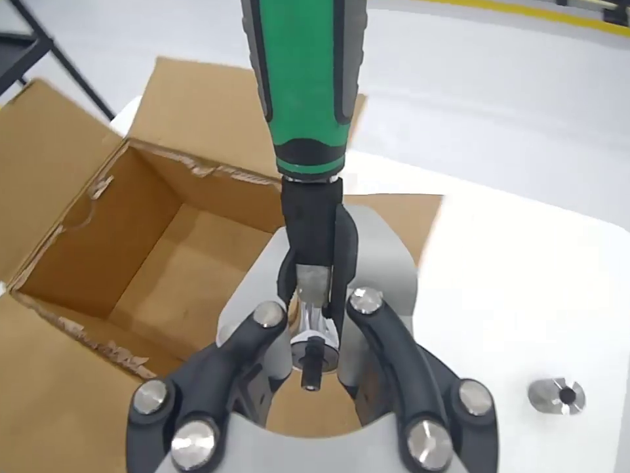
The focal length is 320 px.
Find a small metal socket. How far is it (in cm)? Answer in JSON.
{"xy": [556, 397], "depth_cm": 32.3}
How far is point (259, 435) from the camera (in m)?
0.060
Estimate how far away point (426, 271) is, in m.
0.450
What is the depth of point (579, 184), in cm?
114.0
